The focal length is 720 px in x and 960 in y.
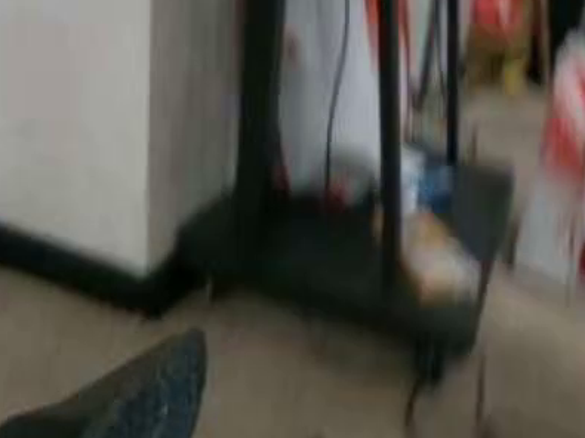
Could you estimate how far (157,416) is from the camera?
0.104 metres

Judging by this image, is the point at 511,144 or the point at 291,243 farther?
the point at 511,144

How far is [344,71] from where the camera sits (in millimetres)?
1065

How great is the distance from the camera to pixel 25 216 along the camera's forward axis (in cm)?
101.9

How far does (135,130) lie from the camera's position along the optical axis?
0.932m

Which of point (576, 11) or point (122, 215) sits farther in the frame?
point (576, 11)

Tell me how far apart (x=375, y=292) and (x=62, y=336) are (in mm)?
387

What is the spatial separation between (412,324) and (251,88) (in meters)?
0.317

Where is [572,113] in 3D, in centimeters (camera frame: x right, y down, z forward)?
(46.5, -13.6, 115.7)

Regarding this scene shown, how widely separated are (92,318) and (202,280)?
0.159 m

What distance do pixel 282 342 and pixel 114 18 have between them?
0.357m

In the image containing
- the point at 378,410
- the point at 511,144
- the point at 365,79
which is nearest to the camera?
the point at 378,410

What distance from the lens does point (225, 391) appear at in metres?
0.879

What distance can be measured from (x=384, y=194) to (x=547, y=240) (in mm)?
399

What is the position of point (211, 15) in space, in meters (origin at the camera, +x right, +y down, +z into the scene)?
(-0.101, -0.200, 1.019)

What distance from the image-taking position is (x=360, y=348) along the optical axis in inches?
39.08

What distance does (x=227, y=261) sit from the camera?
99.8cm

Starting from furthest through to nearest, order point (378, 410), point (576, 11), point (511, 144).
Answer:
point (576, 11) > point (511, 144) > point (378, 410)

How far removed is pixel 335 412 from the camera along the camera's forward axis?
0.869 metres

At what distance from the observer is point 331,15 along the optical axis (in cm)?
105.0

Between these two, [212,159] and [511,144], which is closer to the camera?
[212,159]

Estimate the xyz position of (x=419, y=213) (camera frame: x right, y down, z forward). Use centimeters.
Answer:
(20.2, -0.6, 113.2)

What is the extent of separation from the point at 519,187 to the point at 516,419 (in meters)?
0.881
